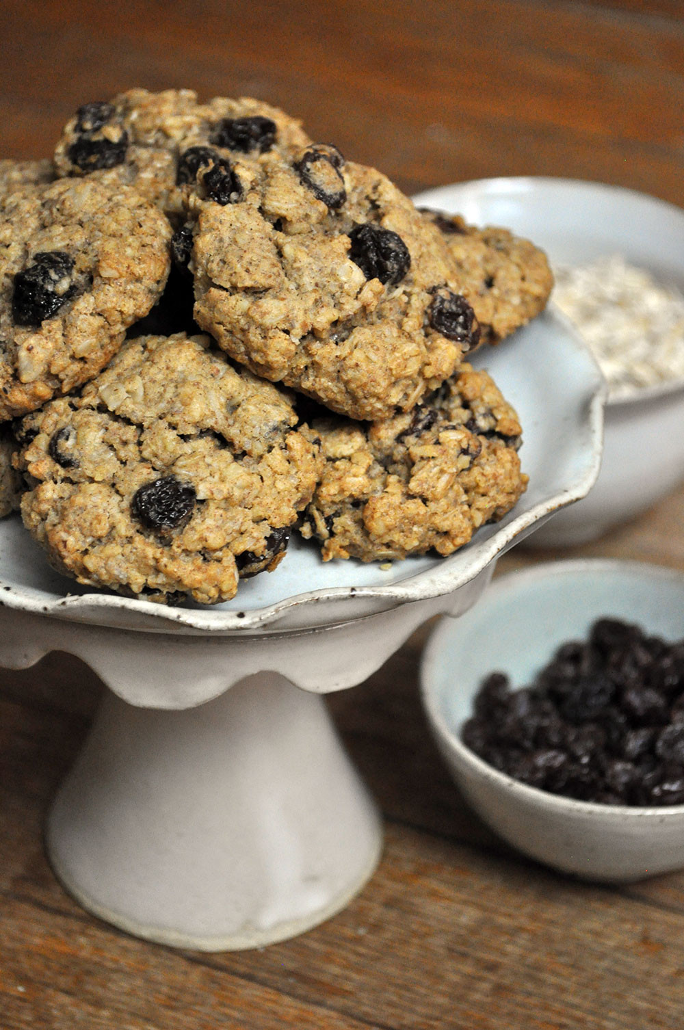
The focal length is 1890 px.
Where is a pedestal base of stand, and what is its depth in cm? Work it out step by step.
Location: (215, 819)
Edges: (48, 832), (375, 810)
Apparent span = sqrt((375 - 48)^2 + (832 - 810)^2) = 328 px
Actual span ≈ 9.0 cm
Distance = focal length * actual span / apparent span = 1890 * 9.0 / 328 = 51.9 cm
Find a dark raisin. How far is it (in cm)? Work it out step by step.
Location: (42, 287)
Edges: (18, 325), (66, 254)
Apparent span = sqrt((66 - 18)^2 + (325 - 254)^2) = 86 px
Actual span ≈ 1.9 cm
Distance = focal length * actual span / apparent span = 1890 * 1.9 / 86 = 41.8 cm
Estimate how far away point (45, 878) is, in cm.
54.1
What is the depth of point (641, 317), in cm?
69.4
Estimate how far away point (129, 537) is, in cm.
40.3
